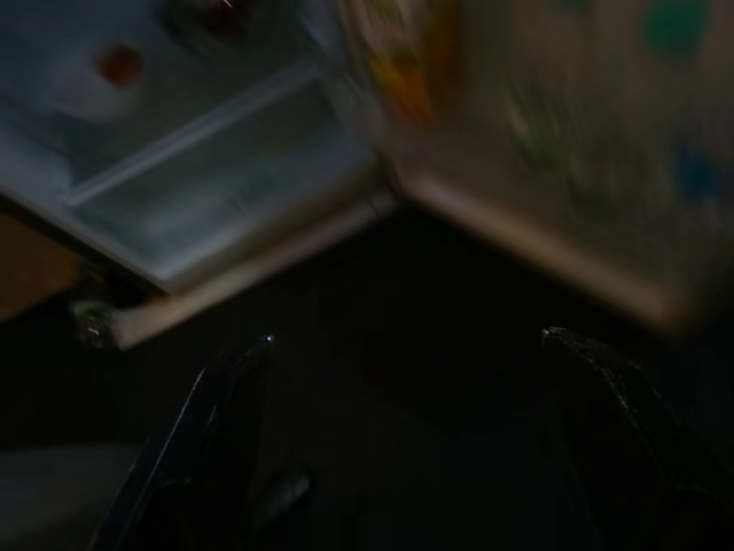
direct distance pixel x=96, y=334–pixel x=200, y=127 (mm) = 493
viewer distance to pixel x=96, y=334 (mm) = 904
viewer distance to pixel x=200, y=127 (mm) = 678
